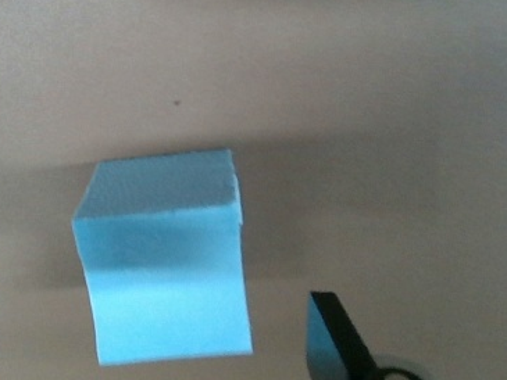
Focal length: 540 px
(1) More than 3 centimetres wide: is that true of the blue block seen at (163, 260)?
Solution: Yes
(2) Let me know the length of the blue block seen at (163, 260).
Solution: 7.9 centimetres
